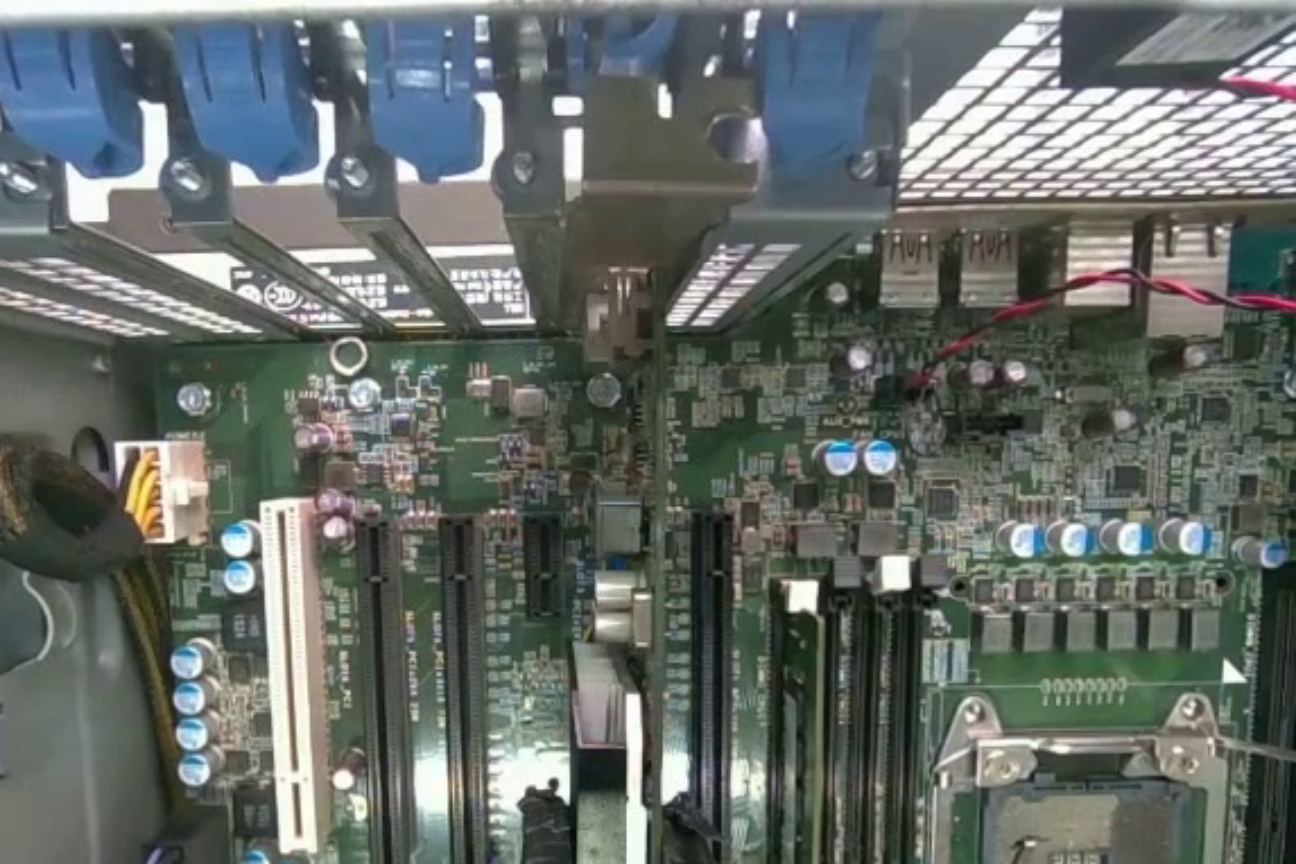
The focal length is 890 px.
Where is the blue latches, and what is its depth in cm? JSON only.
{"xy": [245, 91], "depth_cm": 9.2}
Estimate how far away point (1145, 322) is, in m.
0.187
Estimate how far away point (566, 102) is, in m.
0.105
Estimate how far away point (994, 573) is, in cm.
22.1
